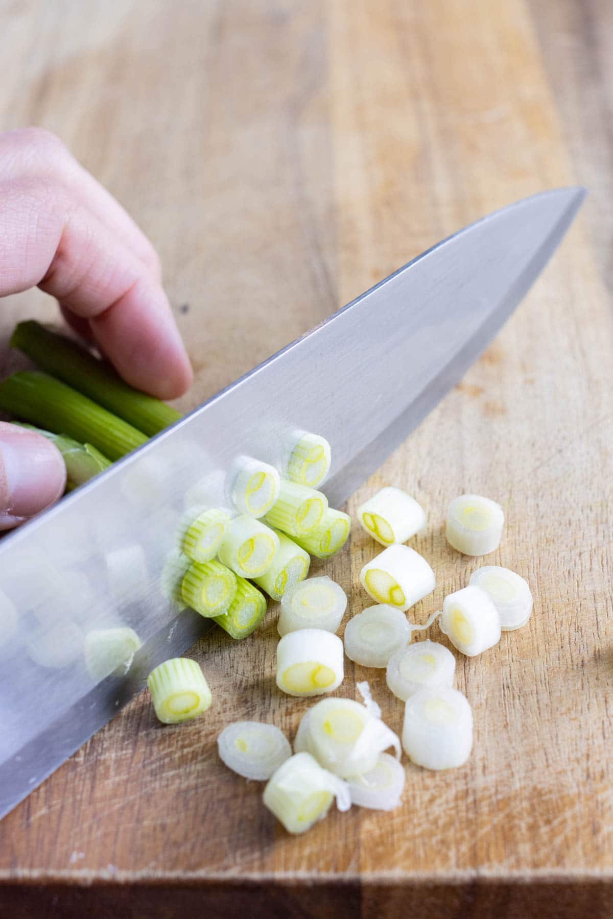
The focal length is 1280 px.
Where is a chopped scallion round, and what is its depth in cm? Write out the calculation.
Location: (303, 793)
Opposite edges: (264, 799), (347, 788)
Span in pixels = √((347 - 264)² + (799 - 788)²) = 84 px
Real span ≈ 1.5 cm
Depth = focal length × real span / span in pixels = 1280 × 1.5 / 84 = 22.9 cm
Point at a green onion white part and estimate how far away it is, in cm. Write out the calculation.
Location: (344, 736)
Opposite edges: (299, 726), (400, 750)
Span in pixels = √((400 - 299)² + (750 - 726)²) = 104 px
Real span ≈ 1.9 cm
Depth = focal length × real span / span in pixels = 1280 × 1.9 / 104 = 23.4 cm
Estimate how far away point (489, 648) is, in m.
0.26
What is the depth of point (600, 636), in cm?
25.7
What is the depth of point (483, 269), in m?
0.32
